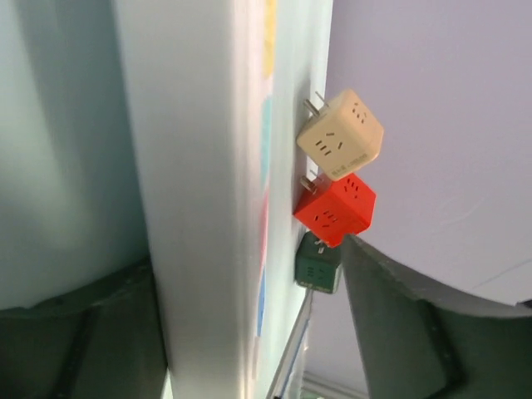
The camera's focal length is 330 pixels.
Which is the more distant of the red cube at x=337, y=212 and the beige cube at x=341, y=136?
the red cube
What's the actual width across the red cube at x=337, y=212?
0.079 metres
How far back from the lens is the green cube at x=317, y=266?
0.411 metres
